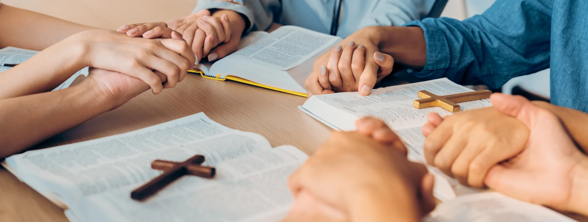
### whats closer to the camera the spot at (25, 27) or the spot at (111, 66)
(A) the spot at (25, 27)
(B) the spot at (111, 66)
B

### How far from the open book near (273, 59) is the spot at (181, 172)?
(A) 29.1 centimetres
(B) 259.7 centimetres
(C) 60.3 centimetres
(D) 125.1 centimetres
A

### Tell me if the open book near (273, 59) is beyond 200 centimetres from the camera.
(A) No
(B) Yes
A

